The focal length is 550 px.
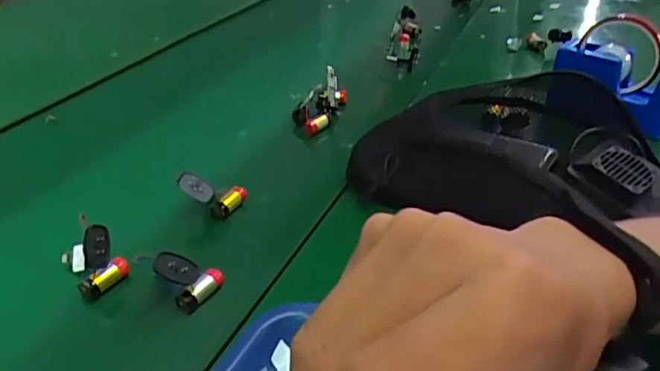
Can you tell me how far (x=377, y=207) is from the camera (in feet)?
1.67

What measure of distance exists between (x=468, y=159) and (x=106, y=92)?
1.42 metres

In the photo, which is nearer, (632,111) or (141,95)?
(632,111)

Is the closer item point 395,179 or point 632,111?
point 395,179

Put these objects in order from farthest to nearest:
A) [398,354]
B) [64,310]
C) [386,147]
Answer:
[386,147]
[64,310]
[398,354]

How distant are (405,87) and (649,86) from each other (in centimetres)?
34.1

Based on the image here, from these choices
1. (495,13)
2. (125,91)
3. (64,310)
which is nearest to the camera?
(64,310)

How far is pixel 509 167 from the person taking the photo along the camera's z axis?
18.34 inches

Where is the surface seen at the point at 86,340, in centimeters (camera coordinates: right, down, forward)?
(-16.9, 10.8, 37.9)

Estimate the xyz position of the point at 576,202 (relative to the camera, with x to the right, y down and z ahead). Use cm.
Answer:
(10.2, 0.7, 22.7)

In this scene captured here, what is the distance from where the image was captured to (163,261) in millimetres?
388

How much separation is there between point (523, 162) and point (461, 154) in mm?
52

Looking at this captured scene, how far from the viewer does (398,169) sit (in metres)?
0.50

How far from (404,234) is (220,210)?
0.35m

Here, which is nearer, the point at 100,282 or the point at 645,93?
the point at 100,282

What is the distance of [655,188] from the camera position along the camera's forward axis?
41.8 centimetres

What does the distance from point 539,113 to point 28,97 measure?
797mm

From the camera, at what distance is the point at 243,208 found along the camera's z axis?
0.52 metres

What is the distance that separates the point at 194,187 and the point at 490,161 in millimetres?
259

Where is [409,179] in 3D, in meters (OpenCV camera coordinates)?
(0.072, -0.006, 0.499)

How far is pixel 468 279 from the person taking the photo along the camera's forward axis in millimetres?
137

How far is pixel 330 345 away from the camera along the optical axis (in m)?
0.14

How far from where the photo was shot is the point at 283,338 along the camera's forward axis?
34.9 cm
